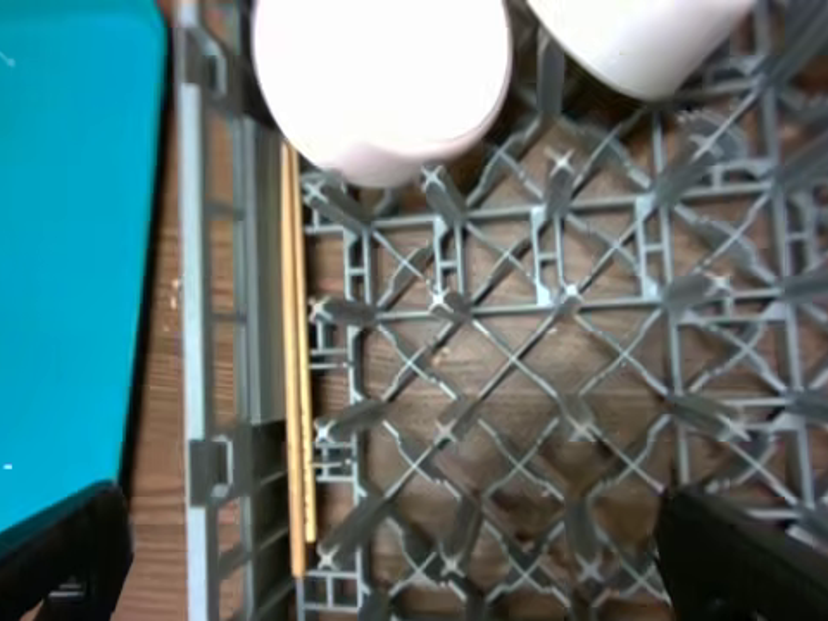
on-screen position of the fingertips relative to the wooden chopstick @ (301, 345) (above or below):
below
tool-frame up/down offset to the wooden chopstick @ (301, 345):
down by 7.8 cm
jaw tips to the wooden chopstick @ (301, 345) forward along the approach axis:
20.4 cm
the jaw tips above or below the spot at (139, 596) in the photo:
above
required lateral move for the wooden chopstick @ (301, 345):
left
